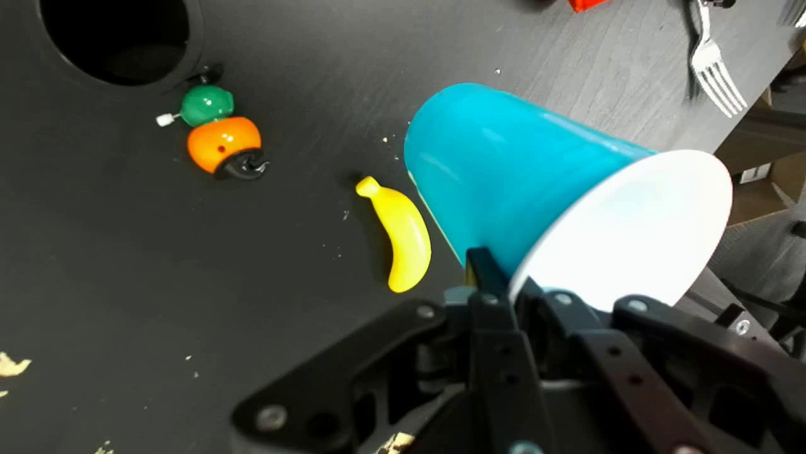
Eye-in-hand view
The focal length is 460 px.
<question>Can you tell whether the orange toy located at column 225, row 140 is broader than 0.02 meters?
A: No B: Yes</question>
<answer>B</answer>
